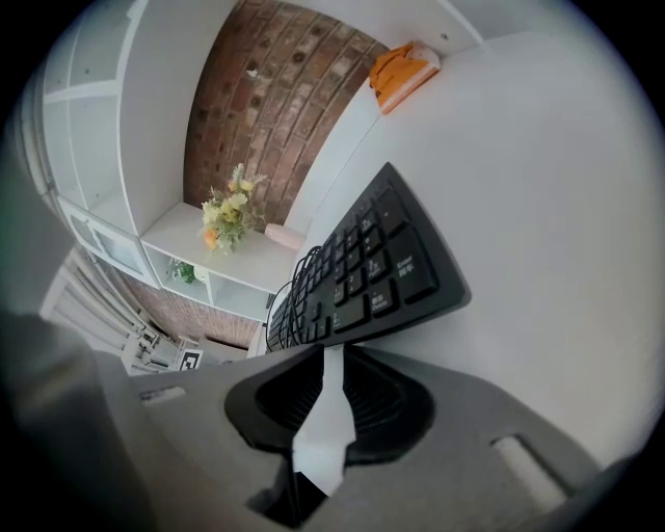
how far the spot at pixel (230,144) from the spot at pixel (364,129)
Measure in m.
In the real scene, the spot at pixel (230,144) and the spot at pixel (364,129) are separated by 0.436 meters, point to point.
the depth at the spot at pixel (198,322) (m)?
The range from the camera to the spot at pixel (198,322) is 1.430 meters.
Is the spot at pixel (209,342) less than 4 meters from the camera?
yes
